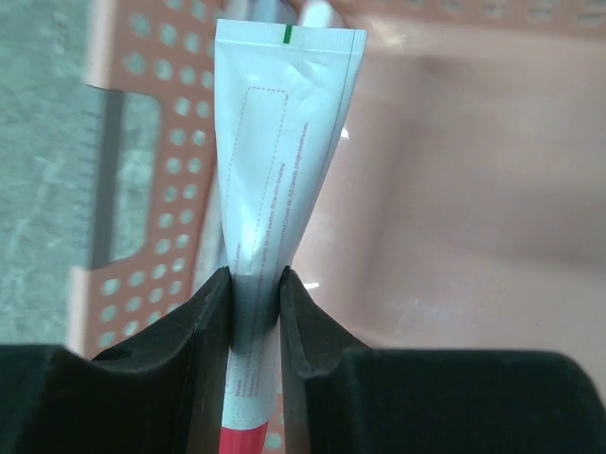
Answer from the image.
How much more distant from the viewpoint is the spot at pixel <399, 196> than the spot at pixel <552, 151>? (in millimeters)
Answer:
26
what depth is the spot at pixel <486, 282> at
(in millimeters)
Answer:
190
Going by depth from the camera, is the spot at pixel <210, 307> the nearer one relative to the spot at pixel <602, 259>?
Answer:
Yes.
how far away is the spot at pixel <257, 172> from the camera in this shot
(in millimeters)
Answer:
136
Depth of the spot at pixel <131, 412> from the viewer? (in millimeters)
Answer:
46
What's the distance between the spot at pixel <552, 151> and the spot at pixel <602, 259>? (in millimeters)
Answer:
47
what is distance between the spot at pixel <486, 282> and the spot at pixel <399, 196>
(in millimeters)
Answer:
54
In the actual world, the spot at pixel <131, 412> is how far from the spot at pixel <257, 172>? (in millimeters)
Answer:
98
